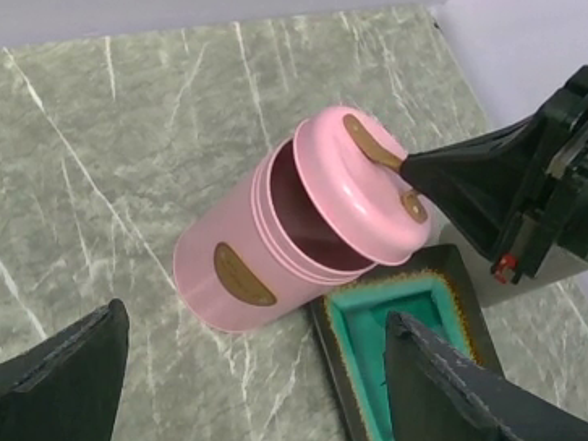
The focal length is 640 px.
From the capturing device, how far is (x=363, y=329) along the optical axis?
0.584 m

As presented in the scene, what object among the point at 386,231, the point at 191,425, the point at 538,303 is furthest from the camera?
the point at 538,303

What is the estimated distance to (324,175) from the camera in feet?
1.203

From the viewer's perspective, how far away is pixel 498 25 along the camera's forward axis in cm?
86.5

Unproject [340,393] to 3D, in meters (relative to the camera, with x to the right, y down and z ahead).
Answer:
(0.039, 0.145, 0.528)

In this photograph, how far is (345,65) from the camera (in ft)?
2.419

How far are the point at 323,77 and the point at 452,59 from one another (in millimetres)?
245

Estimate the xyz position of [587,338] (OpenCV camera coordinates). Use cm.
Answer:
(36.4, 14.6, 78.6)

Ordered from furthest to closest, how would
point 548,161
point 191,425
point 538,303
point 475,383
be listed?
point 538,303 > point 191,425 > point 548,161 > point 475,383

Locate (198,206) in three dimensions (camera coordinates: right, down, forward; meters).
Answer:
(-0.083, -0.012, 0.554)

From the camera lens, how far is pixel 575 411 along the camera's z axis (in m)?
0.720

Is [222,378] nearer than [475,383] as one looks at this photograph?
No

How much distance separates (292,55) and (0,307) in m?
0.406

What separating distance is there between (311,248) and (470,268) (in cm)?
32.9

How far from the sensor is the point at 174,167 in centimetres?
55.6

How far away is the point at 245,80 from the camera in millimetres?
643

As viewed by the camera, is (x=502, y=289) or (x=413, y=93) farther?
(x=413, y=93)

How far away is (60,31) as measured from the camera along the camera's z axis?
537 millimetres

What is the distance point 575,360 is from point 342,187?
1.756ft

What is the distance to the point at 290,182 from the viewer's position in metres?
0.395

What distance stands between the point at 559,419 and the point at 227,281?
0.378 m

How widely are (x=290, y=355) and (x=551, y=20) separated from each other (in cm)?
56.1

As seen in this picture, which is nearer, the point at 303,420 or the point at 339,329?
the point at 303,420
